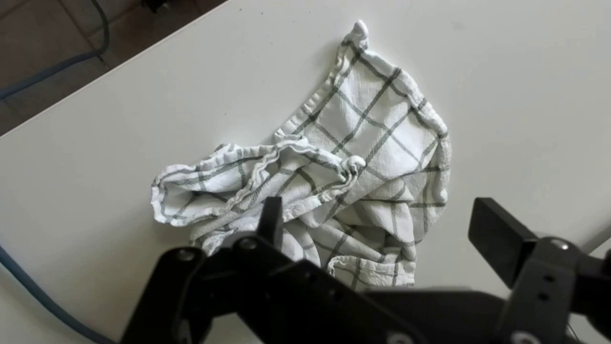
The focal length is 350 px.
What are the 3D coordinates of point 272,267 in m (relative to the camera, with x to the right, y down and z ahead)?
(-0.010, 0.027, 0.099)

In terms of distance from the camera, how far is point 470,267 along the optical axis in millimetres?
387

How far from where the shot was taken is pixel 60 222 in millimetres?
340

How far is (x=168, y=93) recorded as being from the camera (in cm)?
30.2

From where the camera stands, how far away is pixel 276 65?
0.978ft

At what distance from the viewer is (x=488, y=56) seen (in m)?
0.305

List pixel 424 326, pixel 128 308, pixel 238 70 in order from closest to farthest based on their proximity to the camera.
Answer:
pixel 424 326, pixel 238 70, pixel 128 308

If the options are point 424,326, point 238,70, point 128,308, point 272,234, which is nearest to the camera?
point 424,326

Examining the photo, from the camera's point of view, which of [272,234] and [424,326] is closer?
[424,326]

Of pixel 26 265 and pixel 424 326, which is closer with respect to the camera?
pixel 424 326

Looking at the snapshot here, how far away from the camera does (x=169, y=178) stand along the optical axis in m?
0.267

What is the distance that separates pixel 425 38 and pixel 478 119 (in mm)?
91

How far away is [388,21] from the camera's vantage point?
29.1 centimetres

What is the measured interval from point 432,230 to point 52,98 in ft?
3.656

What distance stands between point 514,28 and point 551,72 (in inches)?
2.19

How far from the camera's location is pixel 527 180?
35.2cm

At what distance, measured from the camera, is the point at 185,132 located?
12.38 inches

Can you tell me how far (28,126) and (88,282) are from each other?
0.166 meters

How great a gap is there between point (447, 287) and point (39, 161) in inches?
16.95

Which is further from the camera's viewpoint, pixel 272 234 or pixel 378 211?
pixel 378 211

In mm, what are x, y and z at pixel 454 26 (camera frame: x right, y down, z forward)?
(124, -124, 295)

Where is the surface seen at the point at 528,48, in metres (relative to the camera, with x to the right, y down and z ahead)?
(0.192, -0.109, 0.305)

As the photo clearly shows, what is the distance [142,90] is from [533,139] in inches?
14.25
